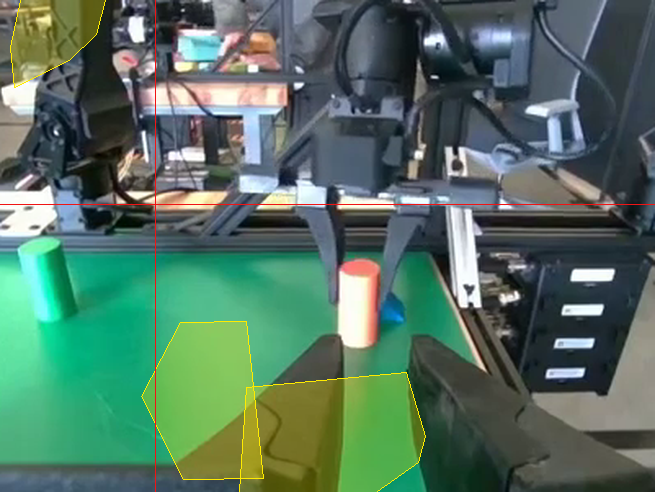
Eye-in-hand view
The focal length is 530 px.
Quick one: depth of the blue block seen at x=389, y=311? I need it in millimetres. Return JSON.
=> {"estimate_mm": 425}
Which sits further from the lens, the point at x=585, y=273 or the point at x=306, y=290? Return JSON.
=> {"estimate": "point at x=585, y=273"}
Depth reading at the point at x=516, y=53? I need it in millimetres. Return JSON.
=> {"estimate_mm": 315}
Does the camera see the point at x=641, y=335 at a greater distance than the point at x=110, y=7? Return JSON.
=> {"estimate": true}
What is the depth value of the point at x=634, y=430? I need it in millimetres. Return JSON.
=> {"estimate_mm": 1560}
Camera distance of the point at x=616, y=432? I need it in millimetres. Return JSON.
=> {"estimate_mm": 1553}
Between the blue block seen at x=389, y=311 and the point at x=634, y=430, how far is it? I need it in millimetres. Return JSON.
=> {"estimate_mm": 1523}
